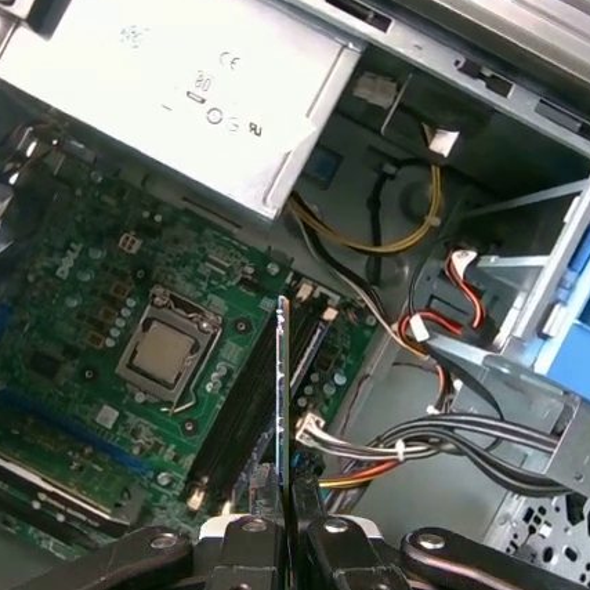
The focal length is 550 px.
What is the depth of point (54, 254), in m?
0.362
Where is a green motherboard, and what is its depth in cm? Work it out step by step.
Position in the image: (127, 330)
Edges: (23, 536), (219, 225)
Apparent size = √((219 - 23)² + (536 - 225)²) = 368 px
Real size ≈ 24.4 cm
Depth = focal length × real size / apparent size = 550 × 24.4 / 368 = 36.5 cm
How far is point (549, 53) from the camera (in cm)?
20.4
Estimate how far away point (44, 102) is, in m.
0.223
